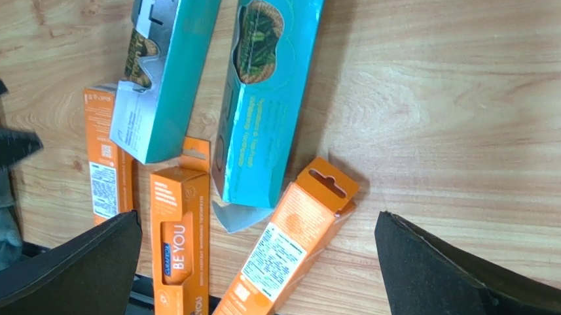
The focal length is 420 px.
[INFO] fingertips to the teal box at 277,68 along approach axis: 129 millimetres
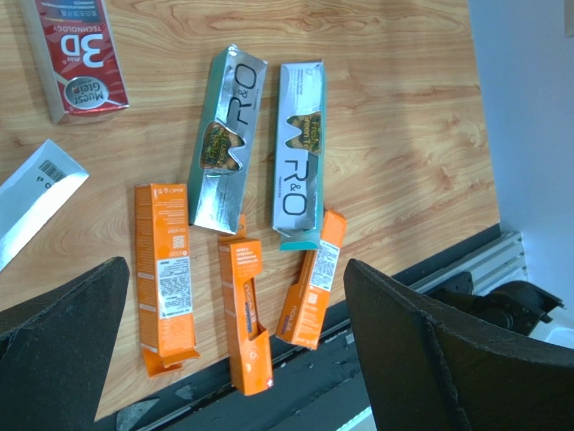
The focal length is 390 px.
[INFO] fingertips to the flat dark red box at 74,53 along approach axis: 221 millimetres
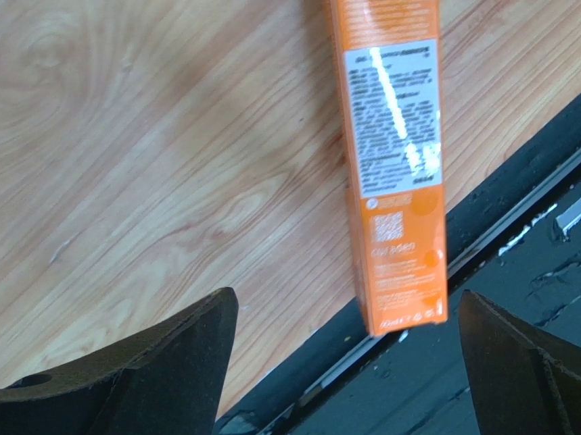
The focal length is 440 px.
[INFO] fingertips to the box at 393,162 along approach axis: 53 millimetres
